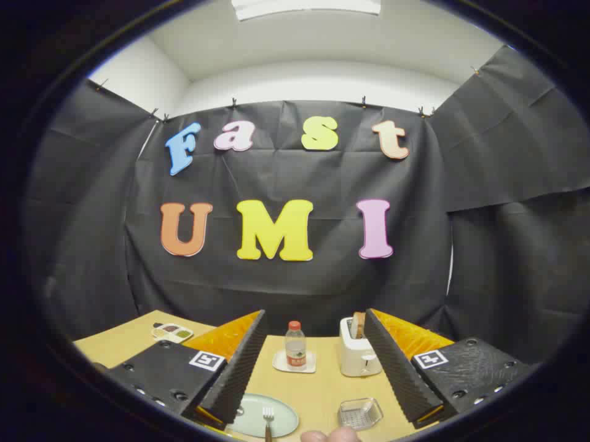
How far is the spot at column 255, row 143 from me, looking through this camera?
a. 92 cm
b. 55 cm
a. 92 cm
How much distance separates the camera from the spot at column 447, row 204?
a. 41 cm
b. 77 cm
b. 77 cm
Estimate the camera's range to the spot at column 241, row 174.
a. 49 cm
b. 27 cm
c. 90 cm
c. 90 cm
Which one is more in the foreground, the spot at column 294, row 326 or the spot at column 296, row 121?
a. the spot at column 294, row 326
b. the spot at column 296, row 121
a. the spot at column 294, row 326
